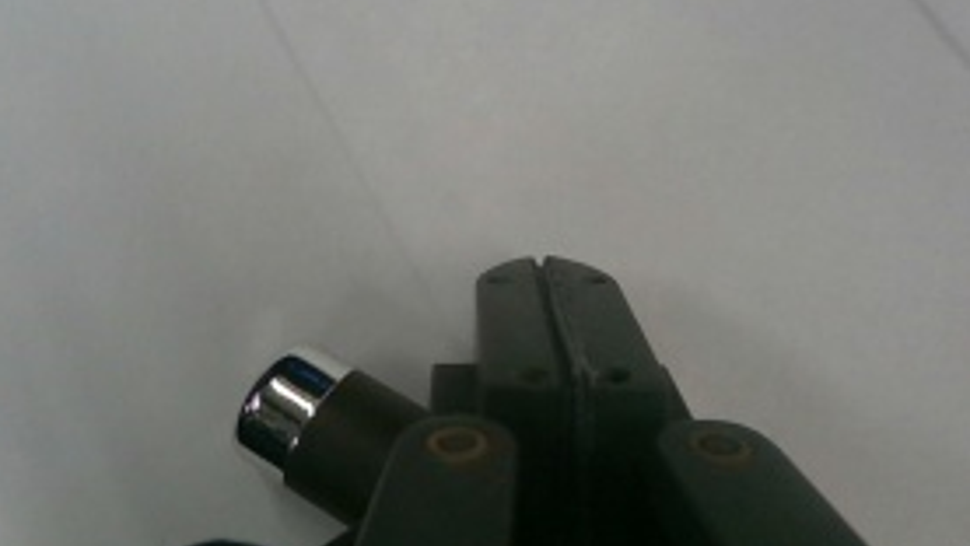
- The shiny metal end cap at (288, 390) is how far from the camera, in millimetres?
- The depth is 86 millimetres.
